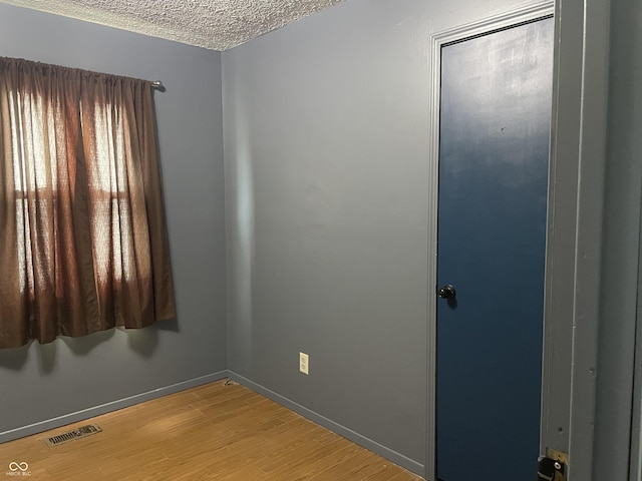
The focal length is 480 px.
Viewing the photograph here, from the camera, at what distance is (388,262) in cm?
248

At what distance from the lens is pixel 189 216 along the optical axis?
3426 millimetres

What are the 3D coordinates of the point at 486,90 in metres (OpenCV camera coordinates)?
(0.70, -0.64, 2.03)

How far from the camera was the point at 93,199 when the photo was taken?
2.91 m

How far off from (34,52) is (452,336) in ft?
9.07

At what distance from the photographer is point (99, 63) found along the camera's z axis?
116 inches

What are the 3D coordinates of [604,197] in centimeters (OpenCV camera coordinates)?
(30, -5, 51)

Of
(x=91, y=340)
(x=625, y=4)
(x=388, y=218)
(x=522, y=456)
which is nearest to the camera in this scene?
(x=625, y=4)

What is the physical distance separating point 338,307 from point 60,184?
177 cm

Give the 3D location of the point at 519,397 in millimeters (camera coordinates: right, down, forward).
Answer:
(833, 660, 1998)

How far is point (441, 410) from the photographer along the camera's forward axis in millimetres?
2297

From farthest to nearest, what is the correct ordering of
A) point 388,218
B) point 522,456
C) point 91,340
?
point 91,340, point 388,218, point 522,456

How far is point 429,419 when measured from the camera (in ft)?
7.66

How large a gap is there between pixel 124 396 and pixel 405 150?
243cm

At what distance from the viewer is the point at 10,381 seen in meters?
2.74

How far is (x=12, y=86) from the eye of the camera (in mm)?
2598

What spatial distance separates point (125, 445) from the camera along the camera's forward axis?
2680mm

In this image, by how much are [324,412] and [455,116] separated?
1881mm

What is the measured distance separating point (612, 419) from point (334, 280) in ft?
7.49

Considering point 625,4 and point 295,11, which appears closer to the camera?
point 625,4

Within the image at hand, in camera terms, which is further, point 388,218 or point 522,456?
point 388,218

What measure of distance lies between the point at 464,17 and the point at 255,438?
2453mm

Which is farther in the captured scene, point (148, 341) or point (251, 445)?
point (148, 341)
